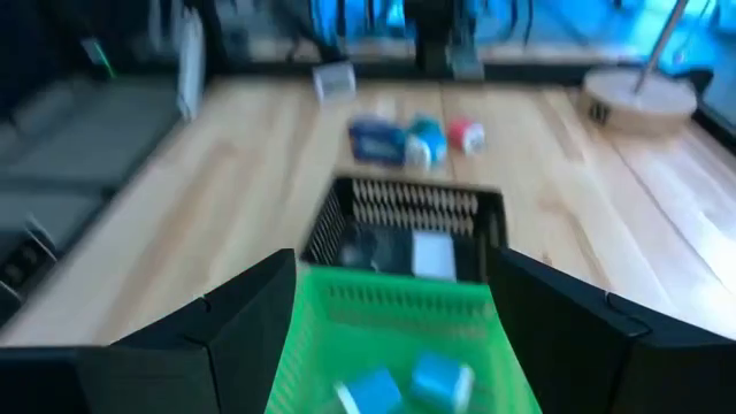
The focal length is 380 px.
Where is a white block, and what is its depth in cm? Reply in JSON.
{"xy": [434, 253], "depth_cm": 32.8}
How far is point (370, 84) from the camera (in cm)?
63.0
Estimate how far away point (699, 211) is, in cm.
38.8
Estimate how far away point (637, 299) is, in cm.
31.0
